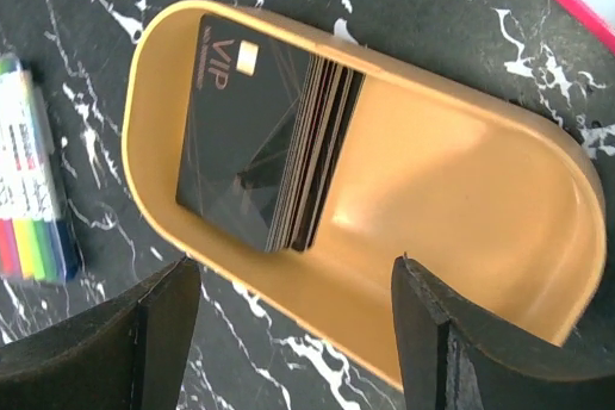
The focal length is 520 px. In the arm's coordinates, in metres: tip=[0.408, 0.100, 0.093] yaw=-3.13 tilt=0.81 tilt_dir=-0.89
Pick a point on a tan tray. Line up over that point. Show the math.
Tan tray: pixel (464, 191)
Spot straight below the gripper: (397, 210)
Gap right in the picture ≈ 0.026 m
Gap up in the picture ≈ 0.012 m
Picture right, in the arm's axes = (cos(yaw), sin(yaw)) = (cos(-3.13), sin(-3.13)) = (-1.000, -0.012)
Picture up, in the arm's axes = (-sin(yaw), cos(yaw)) = (0.012, -1.000)
Move = gap right × picture right + gap up × picture up = 0.026 × (-1.000, -0.012) + 0.012 × (0.012, -1.000) = (-0.026, -0.012) m
Goal = tip + move = (0.408, 0.100) + (-0.026, -0.012) = (0.382, 0.088) m
Distance to move = √((-0.026)² + (-0.012)²) = 0.029 m
Lined up before moving (within 0.02 m)? 0.029 ≥ 0.02, so no
